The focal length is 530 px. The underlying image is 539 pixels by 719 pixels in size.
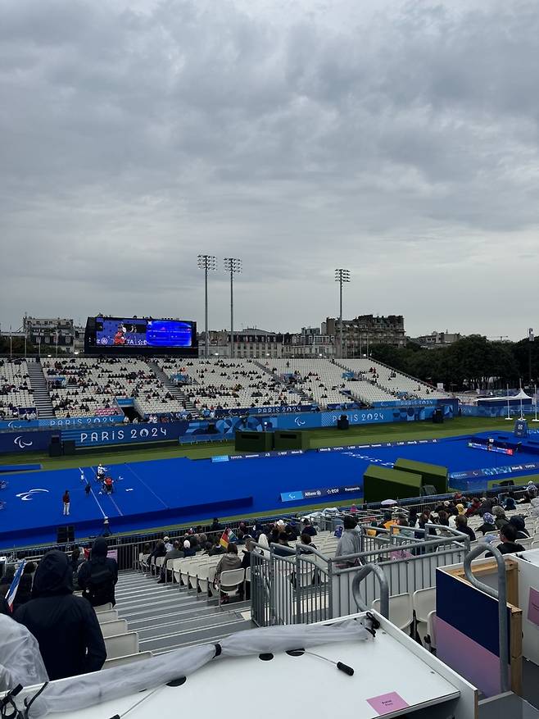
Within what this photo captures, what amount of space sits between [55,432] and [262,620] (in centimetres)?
3621

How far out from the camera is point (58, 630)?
437 centimetres

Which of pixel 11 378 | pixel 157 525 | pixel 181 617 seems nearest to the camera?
pixel 181 617

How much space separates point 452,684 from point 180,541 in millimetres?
14497

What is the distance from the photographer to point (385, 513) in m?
17.9

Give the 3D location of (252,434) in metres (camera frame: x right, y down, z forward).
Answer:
(-1.25, 5.61, 39.69)

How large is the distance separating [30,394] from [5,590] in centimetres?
4325

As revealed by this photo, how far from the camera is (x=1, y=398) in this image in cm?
4519

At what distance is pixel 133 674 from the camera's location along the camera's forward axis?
309 centimetres

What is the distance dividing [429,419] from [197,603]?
4919cm

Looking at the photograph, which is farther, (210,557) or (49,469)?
(49,469)

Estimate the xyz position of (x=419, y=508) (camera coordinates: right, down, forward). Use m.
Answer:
(5.89, 5.85, 20.92)

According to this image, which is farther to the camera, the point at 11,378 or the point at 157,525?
the point at 11,378

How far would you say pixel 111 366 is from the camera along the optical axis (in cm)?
5772

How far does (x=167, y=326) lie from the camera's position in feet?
179

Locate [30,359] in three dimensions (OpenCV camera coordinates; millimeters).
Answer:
(-24923, 0, 55688)

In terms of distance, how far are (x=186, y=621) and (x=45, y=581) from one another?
187 inches

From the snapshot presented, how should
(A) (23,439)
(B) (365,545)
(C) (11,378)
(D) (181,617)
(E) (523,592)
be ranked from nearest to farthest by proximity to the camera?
1. (E) (523,592)
2. (D) (181,617)
3. (B) (365,545)
4. (A) (23,439)
5. (C) (11,378)

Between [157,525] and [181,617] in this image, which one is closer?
[181,617]

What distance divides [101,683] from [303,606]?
15.1ft

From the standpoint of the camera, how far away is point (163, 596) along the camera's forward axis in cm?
1138

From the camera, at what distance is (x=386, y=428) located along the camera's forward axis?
166ft

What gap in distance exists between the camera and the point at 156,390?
5197 centimetres
